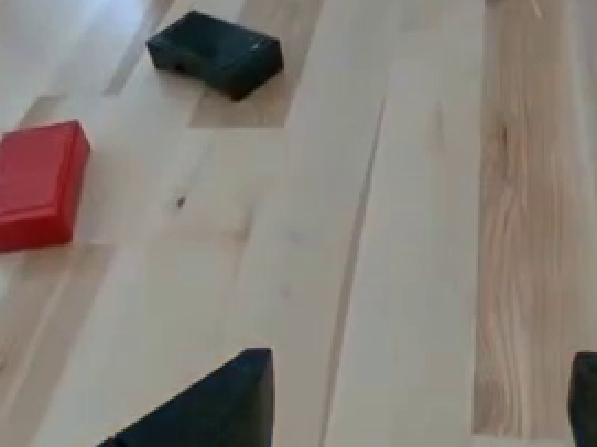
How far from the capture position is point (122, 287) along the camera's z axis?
0.271 meters

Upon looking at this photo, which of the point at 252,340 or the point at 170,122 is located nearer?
the point at 252,340

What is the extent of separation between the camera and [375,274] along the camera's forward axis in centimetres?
25.5

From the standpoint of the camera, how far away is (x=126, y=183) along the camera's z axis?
1.033ft

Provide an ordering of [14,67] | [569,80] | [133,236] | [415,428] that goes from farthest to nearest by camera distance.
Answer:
[14,67] → [569,80] → [133,236] → [415,428]

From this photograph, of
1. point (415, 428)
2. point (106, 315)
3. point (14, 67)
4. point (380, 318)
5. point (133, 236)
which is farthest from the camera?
point (14, 67)

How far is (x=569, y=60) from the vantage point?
12.94 inches

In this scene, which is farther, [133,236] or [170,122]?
[170,122]

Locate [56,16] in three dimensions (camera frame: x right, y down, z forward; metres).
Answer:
(-0.140, -0.120, 0.437)

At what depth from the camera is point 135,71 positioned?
0.379 m

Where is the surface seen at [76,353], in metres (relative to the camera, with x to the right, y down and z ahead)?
(-0.076, 0.045, 0.252)

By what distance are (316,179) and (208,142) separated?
5.9 cm

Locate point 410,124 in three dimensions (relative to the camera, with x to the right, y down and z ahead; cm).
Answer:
(5.0, -4.3, 31.3)

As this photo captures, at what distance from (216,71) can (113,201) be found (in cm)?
8.1

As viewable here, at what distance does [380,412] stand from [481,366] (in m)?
0.036

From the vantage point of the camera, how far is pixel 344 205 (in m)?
0.283

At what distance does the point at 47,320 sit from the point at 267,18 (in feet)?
0.693

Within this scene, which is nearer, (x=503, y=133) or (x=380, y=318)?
(x=380, y=318)

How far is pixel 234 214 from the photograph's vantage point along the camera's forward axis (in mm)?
290

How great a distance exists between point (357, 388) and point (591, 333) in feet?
0.254

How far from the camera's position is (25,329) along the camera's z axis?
0.868 ft

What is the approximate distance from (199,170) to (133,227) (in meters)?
0.039

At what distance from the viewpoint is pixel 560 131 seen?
295 mm
